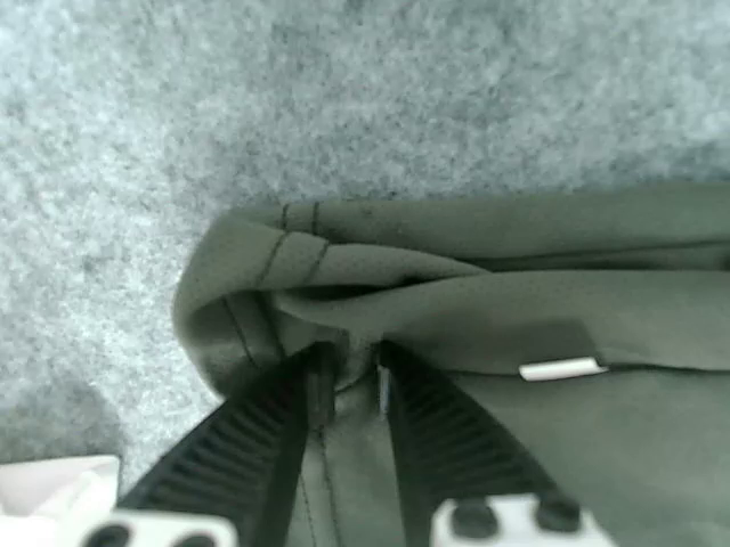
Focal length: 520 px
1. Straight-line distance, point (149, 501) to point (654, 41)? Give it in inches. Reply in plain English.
Approximately 5.2 inches.
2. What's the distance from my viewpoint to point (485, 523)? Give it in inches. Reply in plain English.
About 2.9 inches.
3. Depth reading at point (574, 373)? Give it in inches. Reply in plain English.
I'd estimate 4.8 inches.
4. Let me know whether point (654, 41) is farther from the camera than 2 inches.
yes
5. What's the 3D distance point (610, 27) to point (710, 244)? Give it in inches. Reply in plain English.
roughly 2.0 inches
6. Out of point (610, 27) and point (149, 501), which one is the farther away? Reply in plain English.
Looks like point (610, 27).
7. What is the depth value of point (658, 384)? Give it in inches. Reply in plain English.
Point (658, 384) sits about 4.7 inches away.
